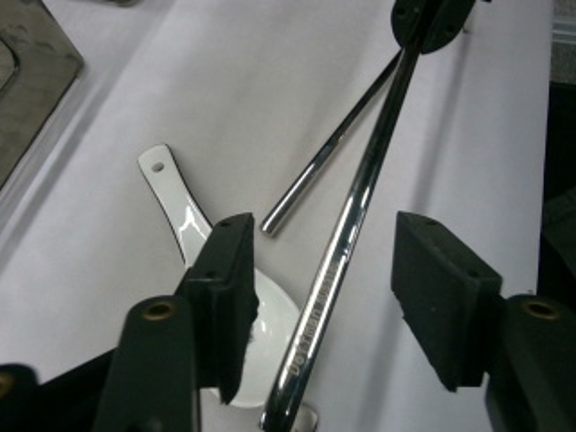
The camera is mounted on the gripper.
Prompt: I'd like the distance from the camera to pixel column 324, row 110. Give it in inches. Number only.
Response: 8.0

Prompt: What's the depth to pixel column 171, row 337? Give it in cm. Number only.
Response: 6.2

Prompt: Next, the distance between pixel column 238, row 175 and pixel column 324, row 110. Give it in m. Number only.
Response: 0.057

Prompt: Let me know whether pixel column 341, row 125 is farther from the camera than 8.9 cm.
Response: Yep

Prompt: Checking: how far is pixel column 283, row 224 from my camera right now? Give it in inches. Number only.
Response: 7.1

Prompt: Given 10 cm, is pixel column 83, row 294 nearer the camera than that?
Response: Nope

